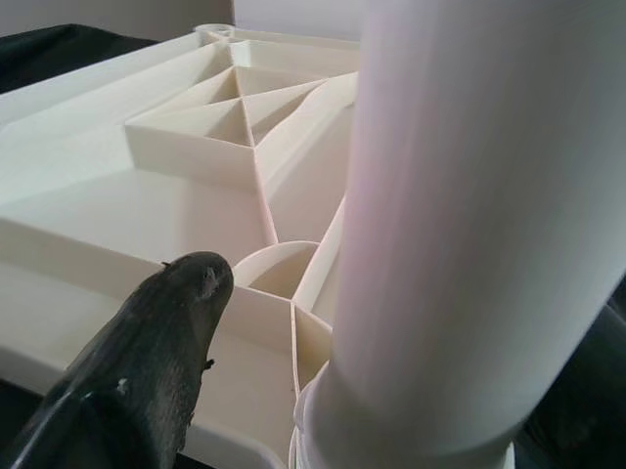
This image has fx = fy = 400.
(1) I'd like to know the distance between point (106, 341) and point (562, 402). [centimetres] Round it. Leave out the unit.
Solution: 7
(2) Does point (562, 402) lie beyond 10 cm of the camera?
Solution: no
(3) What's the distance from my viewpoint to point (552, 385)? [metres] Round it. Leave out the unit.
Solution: 0.06
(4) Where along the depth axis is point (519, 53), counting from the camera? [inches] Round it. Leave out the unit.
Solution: 2
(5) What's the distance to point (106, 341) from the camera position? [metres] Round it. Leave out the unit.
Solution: 0.06
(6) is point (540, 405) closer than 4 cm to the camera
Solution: no
